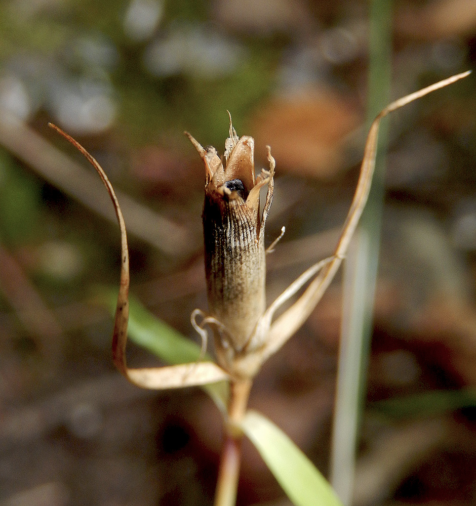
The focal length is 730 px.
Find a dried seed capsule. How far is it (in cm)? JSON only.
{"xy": [233, 243], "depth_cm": 4.8}
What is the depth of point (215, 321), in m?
0.052
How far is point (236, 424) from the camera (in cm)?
5.9
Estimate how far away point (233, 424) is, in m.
0.059
